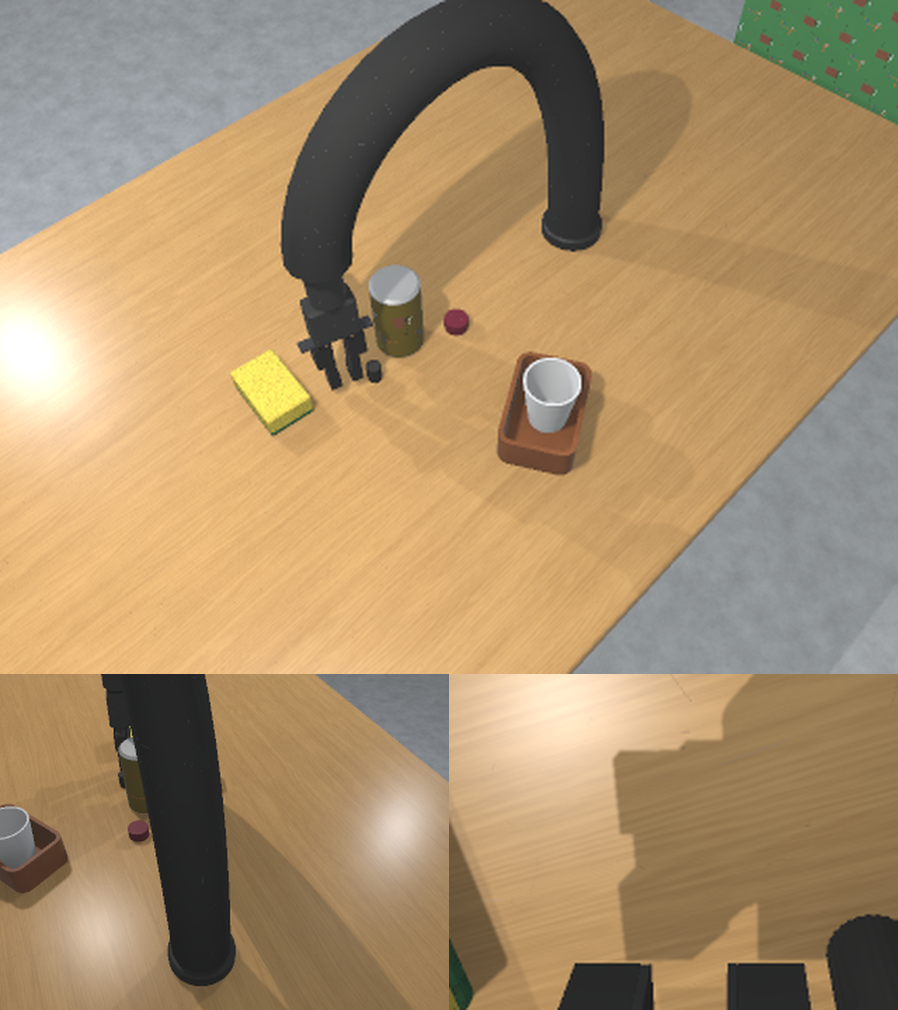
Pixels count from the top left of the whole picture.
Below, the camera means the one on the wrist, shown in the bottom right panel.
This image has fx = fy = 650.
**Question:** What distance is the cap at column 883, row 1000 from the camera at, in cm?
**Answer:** ~12.4cm

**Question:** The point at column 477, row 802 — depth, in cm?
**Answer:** ~14.0cm

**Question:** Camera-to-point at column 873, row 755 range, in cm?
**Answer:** ~12.6cm

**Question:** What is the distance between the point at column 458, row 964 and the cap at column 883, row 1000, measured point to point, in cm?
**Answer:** ~9.4cm

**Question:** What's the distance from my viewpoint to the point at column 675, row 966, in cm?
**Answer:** ~15.7cm

